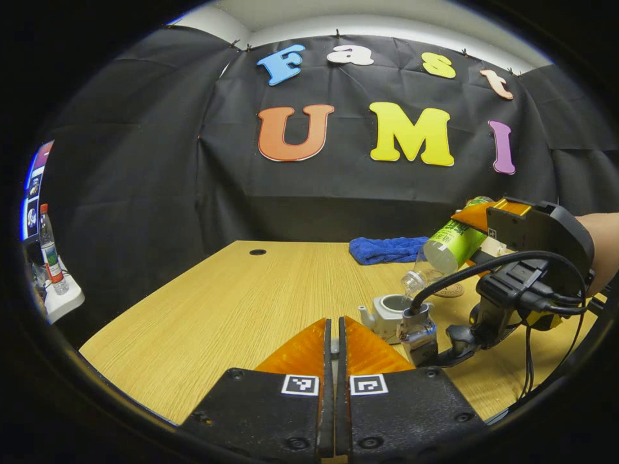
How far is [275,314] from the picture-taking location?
0.291m

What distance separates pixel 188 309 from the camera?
0.920ft

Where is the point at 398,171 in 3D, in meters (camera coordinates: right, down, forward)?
(0.308, -0.248, 0.652)

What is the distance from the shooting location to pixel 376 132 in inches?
25.54

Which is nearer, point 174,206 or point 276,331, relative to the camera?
point 276,331

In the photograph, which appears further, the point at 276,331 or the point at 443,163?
the point at 443,163

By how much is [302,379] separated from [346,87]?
95.5 centimetres

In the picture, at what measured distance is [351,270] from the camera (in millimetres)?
480

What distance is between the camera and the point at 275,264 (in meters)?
0.523

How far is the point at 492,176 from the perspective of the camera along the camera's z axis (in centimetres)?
56.2

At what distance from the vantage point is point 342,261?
0.539 m

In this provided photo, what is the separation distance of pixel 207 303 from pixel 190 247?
509mm

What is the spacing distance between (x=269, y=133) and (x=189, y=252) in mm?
608

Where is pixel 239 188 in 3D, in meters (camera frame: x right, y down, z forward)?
(-0.271, -0.188, 0.745)

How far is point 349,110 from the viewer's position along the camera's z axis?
656mm

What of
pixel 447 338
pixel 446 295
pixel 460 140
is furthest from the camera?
pixel 460 140

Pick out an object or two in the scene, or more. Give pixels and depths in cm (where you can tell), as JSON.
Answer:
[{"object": "wooden table", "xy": [230, 303], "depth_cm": 31.7}, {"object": "teapot", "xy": [386, 309], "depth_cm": 20.9}, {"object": "bottle", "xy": [446, 248]}]

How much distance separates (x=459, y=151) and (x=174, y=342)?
1002 mm
